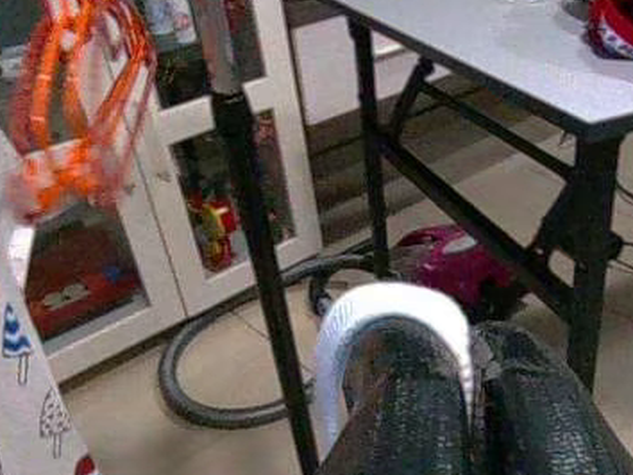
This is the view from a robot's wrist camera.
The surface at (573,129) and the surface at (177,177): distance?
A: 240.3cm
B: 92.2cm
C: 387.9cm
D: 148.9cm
B

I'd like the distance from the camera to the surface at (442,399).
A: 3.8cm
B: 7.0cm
B

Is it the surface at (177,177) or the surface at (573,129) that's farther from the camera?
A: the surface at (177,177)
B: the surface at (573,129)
A

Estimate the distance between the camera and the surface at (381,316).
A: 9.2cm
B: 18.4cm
A

